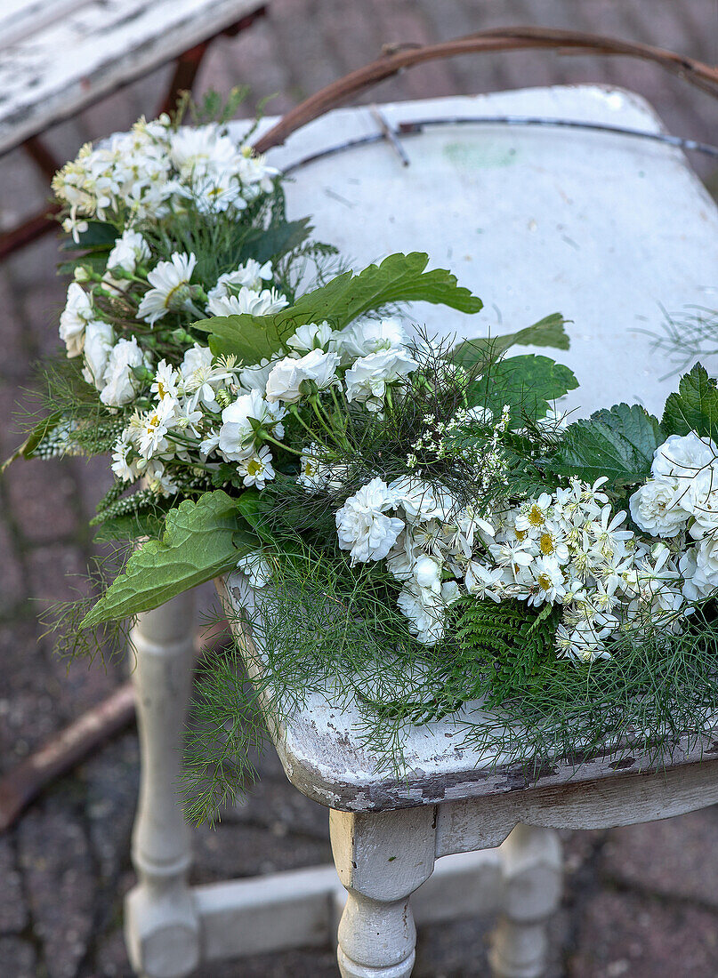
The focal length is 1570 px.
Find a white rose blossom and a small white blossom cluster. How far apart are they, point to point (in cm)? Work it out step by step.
White rose blossom: pixel (367, 524), depth ≈ 82.2 cm
Small white blossom cluster: pixel (515, 558), depth ≈ 81.4 cm
Offset across the image ≈ 7.9 cm
Depth offset = 82.2 - 81.4 = 0.8 cm
Straight-line distance = sqrt(offset across the image^2 + depth offset^2) = sqrt(7.9^2 + 0.8^2) = 7.9 cm
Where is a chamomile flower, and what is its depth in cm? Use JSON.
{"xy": [167, 287], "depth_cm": 93.3}
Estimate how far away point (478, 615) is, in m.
0.821
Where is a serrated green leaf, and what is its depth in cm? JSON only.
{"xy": [338, 304], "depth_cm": 88.2}
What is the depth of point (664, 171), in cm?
118.9
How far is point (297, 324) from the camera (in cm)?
88.0
